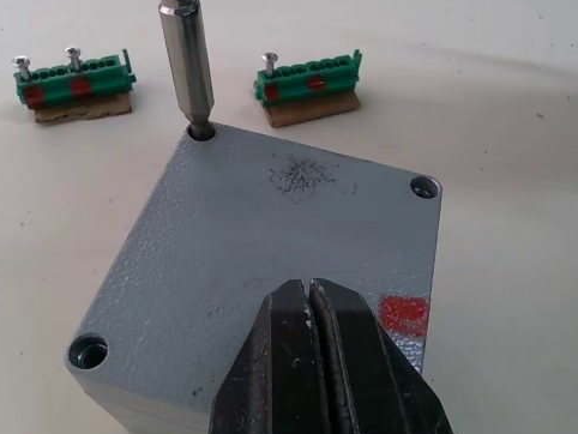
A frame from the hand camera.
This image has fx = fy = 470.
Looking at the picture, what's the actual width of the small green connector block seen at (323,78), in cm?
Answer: 1.5cm
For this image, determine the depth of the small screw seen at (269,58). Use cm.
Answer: 19.8cm
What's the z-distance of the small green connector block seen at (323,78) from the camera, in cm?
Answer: 20.9cm
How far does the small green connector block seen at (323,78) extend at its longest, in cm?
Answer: 4.7cm
